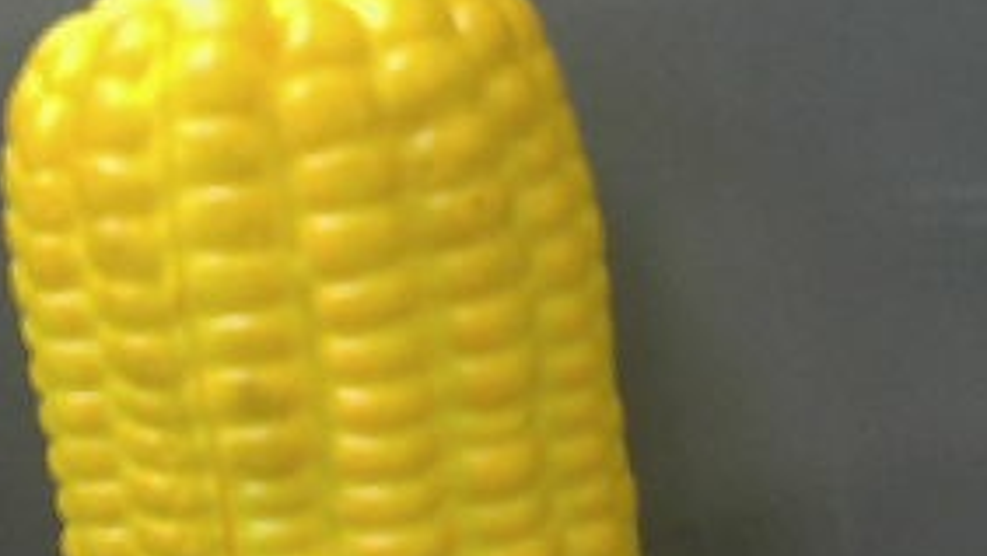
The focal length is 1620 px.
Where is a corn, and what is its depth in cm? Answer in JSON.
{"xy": [302, 222], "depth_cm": 12.0}
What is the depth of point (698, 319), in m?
0.168
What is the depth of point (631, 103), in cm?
16.5
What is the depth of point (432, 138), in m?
0.122
